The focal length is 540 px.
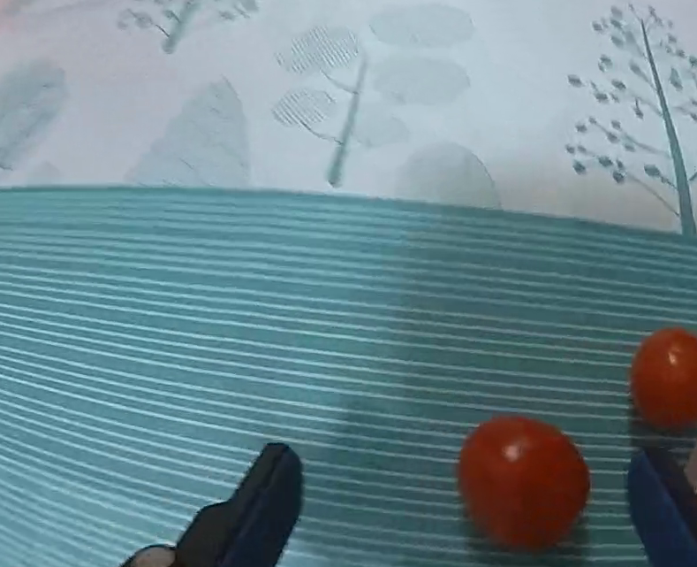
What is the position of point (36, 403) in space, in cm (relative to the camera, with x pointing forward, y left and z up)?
(17.3, 11.7, -4.1)

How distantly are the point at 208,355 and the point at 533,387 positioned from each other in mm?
101

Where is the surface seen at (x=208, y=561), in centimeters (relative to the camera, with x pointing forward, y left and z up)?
(7.5, 2.4, -4.2)

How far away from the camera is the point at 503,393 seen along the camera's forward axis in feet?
0.495

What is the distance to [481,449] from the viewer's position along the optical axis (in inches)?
4.90

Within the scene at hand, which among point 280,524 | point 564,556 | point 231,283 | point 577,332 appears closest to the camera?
point 280,524

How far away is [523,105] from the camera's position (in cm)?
19.0

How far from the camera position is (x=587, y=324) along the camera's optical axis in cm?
15.5

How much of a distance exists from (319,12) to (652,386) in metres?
0.204

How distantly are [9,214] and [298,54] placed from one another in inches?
5.74

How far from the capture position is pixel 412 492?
0.144m

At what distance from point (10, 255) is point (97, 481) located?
0.106 metres

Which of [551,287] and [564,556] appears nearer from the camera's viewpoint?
[564,556]

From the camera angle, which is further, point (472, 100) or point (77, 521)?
point (472, 100)

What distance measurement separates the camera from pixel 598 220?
0.167m

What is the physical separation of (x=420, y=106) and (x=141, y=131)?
115 millimetres

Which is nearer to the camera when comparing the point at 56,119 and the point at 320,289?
the point at 320,289

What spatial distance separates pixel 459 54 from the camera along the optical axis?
0.204m

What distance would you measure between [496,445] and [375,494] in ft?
0.137

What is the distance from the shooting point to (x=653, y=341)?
0.131 m

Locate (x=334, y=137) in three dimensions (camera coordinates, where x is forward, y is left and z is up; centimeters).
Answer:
(19.4, 0.6, 5.3)

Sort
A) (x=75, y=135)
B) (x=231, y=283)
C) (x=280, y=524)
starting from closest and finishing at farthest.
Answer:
(x=280, y=524) < (x=231, y=283) < (x=75, y=135)

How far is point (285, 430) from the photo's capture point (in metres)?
0.156
